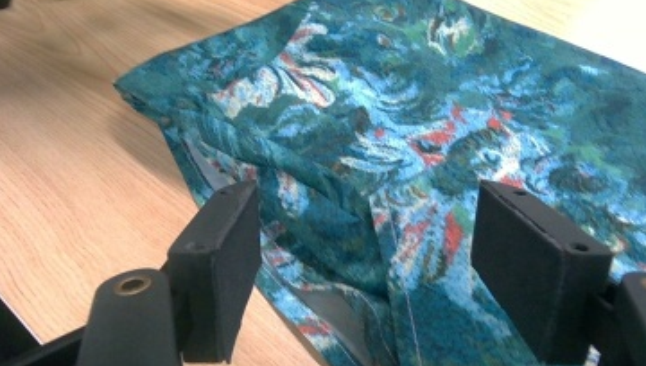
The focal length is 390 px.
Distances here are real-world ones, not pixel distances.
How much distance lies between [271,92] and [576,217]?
0.490 ft

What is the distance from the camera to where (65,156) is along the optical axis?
0.18 m

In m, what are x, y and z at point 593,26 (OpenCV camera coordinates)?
(0.185, -0.107, 0.261)

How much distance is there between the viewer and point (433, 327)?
4.65 inches

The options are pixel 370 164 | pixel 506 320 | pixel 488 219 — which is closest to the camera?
pixel 488 219

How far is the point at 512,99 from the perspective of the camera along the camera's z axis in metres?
0.20

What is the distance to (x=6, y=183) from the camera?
172mm

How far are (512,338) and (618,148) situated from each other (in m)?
0.13

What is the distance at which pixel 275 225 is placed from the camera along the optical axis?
0.16 meters

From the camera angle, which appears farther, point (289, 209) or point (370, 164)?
point (370, 164)

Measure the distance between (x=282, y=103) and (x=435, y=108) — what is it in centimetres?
7.8

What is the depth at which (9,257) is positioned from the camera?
151 millimetres

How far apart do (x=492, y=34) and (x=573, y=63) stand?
0.152 ft

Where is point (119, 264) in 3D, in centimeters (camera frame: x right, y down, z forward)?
(-7.7, 3.1, 14.9)

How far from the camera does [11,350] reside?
0.13 meters

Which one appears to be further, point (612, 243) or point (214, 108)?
point (214, 108)

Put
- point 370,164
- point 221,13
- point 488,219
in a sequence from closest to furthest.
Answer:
point 488,219
point 370,164
point 221,13

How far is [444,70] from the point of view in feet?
0.71

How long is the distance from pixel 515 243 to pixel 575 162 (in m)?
0.13

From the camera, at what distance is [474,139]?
185 mm

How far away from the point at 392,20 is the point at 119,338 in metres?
0.22

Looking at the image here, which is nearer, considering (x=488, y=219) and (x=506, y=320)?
(x=488, y=219)

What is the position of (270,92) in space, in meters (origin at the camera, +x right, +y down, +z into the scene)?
(-0.026, -0.046, 0.198)
